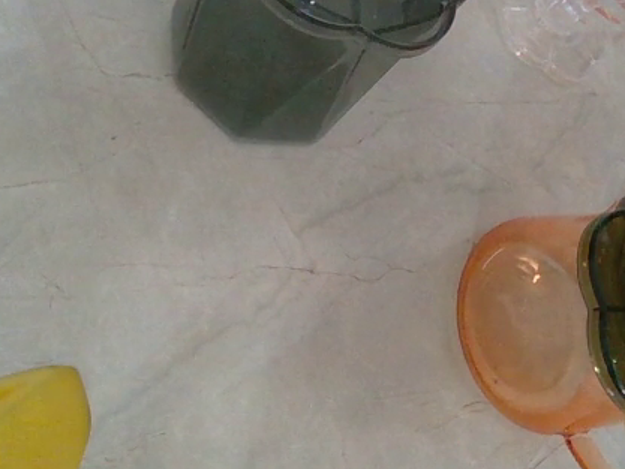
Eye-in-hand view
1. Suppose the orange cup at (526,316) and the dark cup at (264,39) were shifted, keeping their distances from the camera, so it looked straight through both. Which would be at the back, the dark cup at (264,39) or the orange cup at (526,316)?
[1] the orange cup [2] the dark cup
[1]
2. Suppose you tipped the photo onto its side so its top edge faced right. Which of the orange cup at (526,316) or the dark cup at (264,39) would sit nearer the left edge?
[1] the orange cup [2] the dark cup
[1]
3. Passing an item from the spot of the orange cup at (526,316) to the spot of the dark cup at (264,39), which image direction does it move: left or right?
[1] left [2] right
[1]
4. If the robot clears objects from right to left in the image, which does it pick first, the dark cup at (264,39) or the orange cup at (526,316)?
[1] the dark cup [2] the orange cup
[2]
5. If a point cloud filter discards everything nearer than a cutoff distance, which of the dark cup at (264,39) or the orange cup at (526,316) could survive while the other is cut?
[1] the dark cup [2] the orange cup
[2]
